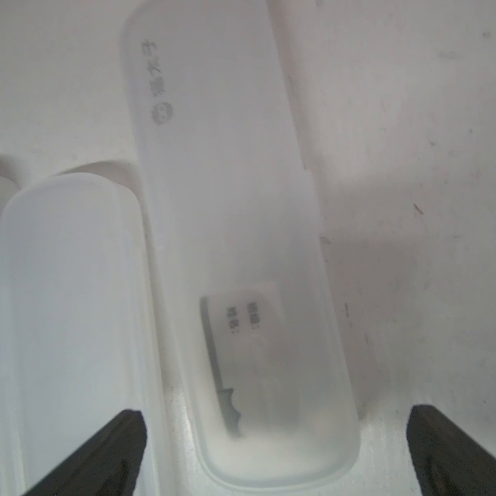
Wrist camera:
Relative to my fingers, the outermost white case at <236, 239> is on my left.
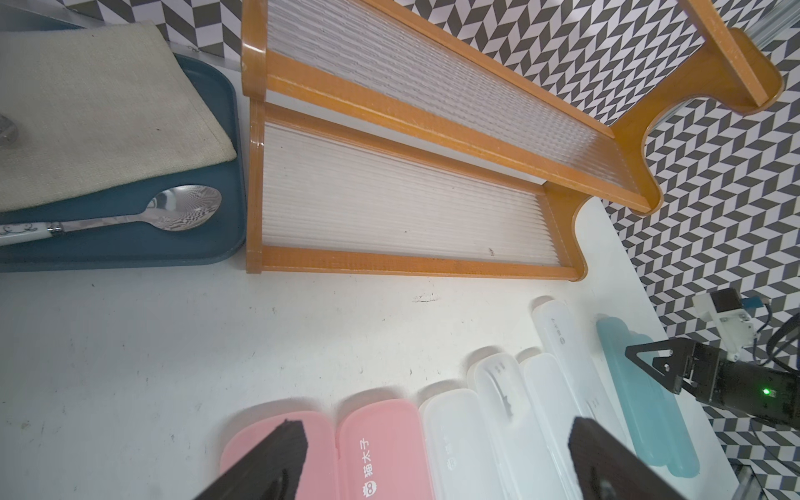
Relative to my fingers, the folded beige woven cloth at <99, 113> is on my left.
